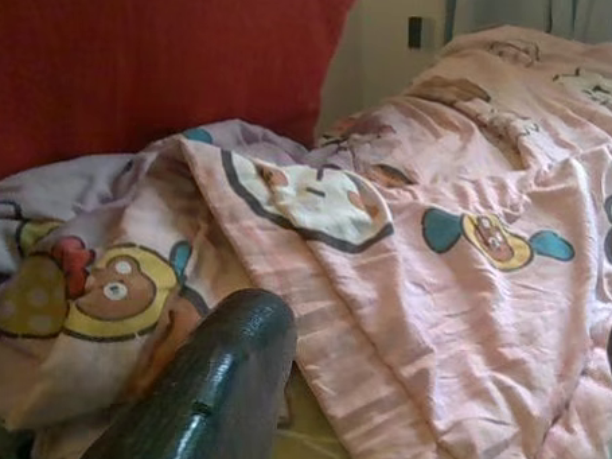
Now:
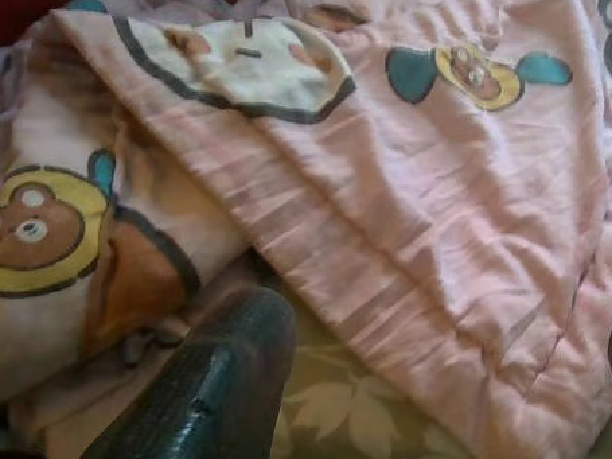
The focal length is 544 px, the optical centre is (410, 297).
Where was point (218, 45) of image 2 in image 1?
[294, 181]
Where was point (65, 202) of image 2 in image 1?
[146, 275]
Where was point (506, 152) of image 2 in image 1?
[508, 305]
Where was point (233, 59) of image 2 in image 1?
[303, 194]
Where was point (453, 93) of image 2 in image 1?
[473, 251]
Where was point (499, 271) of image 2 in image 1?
[484, 401]
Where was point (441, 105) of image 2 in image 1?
[461, 258]
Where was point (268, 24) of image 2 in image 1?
[336, 174]
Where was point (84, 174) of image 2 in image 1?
[166, 257]
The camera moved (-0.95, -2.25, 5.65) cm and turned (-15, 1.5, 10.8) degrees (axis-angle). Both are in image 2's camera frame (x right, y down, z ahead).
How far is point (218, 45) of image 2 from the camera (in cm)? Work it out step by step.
Same point in image 1: (294, 181)
Lens distortion: small
With the camera's turn undone = (294, 181) rotated by (15, -1.5, -10.8) degrees = (232, 48)
Parallax in x = 232 − 218 = 14 px
Pixels from centre = 232 − 410 = -178 px
Depth = (focal length × move right − pixels from centre × move ahead) ÷ parallax = (544 × (-0.95) − (-178) × 5.65) ÷ 14 = (-516.8 − (-1005.7)) ÷ 14 = 488.9 ÷ 14 = 34.9 cm
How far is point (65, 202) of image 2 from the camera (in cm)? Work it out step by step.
Same point in image 1: (146, 275)
Lens distortion: small
With the camera's turn undone = (146, 275) rotated by (15, -1.5, -10.8) degrees = (106, 182)
Parallax in x = 106 − 65 = 41 px
Pixels from centre = 106 − 410 = -304 px
Depth = (focal length × move right − pixels from centre × move ahead) ÷ parallax = (544 × (-0.95) − (-304) × 5.65) ÷ 41 = (-516.8 − (-1717.6)) ÷ 41 = 1200.8 ÷ 41 = 29.3 cm
